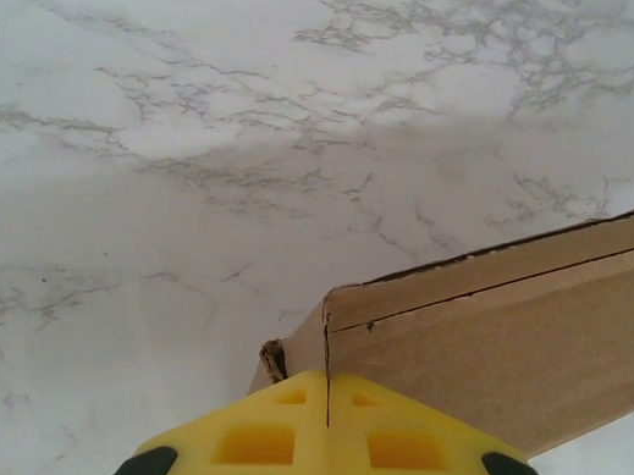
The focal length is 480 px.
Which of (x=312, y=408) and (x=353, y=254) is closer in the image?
(x=312, y=408)

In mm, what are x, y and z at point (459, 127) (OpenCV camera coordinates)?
(119, -92, 399)

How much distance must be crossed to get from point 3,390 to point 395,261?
0.24m

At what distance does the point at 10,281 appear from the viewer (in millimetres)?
270

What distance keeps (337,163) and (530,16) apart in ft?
0.97

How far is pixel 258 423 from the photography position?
0.07 metres

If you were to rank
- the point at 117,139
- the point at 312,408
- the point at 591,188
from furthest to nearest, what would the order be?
the point at 591,188
the point at 117,139
the point at 312,408

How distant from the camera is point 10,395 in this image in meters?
0.25

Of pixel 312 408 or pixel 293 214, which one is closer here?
pixel 312 408

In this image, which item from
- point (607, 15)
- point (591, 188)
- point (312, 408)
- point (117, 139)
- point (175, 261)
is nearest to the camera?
point (312, 408)

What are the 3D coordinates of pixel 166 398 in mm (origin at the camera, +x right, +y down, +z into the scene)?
(-83, 89, 262)

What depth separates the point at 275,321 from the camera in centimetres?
29.4

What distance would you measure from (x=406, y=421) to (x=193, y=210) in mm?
263

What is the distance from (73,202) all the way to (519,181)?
331mm

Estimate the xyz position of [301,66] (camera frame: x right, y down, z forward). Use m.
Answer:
(-0.013, -0.137, 0.386)

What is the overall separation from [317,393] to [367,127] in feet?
1.04

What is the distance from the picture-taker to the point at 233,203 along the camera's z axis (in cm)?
32.2

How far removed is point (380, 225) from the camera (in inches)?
13.41

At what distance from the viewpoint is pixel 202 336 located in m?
0.28

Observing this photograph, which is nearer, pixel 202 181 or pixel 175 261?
pixel 175 261

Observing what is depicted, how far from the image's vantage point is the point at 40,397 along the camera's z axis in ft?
0.82

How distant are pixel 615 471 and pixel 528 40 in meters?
0.39

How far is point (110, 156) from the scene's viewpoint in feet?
1.04
